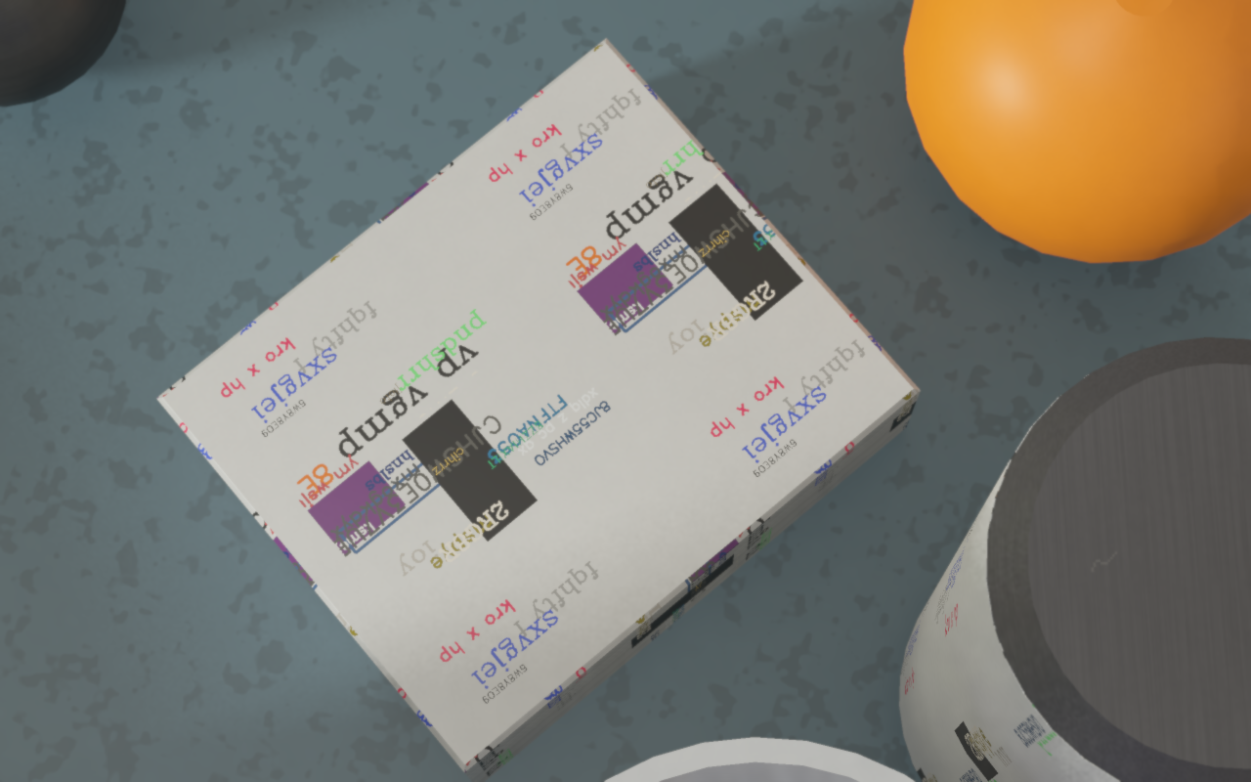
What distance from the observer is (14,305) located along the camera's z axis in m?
0.45

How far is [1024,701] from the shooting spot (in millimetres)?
307

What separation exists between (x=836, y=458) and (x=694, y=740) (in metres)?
0.05

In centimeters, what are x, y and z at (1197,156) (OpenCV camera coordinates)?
(8.3, -3.4, 40.2)

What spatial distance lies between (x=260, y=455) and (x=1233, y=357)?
164 mm

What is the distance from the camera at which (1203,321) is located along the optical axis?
447mm

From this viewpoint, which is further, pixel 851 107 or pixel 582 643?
pixel 851 107

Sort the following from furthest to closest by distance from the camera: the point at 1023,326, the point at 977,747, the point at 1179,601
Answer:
the point at 1023,326 → the point at 977,747 → the point at 1179,601

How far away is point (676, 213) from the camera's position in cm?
42.4

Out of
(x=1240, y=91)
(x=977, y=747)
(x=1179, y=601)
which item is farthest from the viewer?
(x=1240, y=91)

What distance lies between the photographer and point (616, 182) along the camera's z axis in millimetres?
425

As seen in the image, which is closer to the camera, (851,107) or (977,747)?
(977,747)

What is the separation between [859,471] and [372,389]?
8.0cm

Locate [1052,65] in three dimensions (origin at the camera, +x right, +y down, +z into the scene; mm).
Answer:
(62, -47, 399)

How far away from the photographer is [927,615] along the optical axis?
0.39 metres

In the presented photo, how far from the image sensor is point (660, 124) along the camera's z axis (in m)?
0.43

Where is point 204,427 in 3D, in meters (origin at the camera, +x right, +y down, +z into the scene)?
(-0.064, 0.006, 0.418)

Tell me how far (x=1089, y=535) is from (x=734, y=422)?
0.387ft

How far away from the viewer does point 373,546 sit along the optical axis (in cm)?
41.3

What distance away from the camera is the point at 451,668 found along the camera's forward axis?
0.41 meters

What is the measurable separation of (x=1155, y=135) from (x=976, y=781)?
97 millimetres

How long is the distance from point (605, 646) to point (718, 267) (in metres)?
0.06

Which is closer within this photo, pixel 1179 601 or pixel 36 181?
pixel 1179 601
